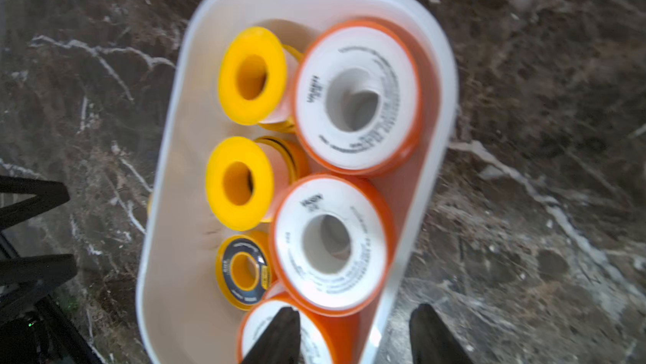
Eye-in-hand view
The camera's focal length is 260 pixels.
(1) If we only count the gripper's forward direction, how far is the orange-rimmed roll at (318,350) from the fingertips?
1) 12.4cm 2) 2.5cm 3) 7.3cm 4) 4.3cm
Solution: 2) 2.5cm
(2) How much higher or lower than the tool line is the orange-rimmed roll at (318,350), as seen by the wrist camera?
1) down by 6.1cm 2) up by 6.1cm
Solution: 1) down by 6.1cm
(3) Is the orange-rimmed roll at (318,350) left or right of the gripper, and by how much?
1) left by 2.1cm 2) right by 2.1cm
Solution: 1) left by 2.1cm
